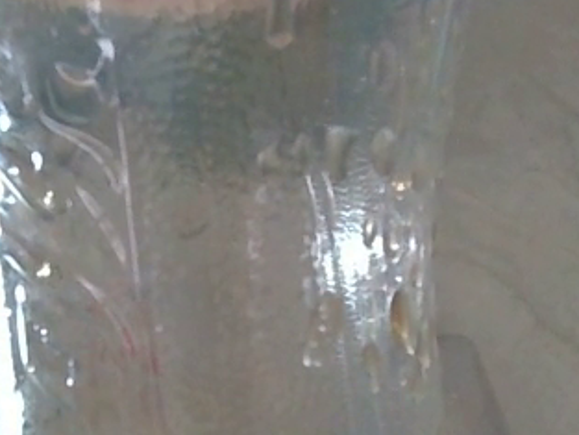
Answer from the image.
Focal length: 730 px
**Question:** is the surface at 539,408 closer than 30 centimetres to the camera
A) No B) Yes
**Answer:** A

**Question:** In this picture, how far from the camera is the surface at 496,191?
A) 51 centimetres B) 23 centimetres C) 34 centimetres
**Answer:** A

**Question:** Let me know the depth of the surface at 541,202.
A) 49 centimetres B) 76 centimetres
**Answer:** A

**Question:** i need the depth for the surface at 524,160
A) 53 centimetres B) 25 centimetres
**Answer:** A

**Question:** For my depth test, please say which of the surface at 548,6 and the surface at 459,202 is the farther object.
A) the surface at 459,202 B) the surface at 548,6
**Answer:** B

